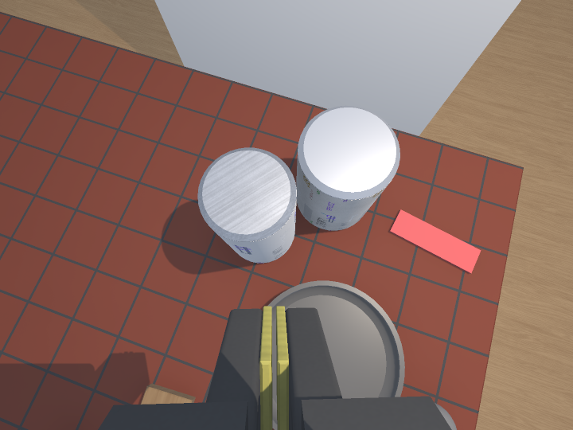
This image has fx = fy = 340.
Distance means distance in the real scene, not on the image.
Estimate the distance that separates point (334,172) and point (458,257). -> 17.4 centimetres
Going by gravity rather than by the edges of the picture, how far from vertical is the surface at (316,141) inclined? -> 90°
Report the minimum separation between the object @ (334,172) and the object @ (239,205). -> 1.0 centimetres
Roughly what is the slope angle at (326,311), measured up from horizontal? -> 0°
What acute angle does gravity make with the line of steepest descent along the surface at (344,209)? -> 0°
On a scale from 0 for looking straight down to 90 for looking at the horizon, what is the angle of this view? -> 15°
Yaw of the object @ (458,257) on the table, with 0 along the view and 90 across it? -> 58°
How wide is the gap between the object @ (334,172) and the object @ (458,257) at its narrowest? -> 3.0 centimetres
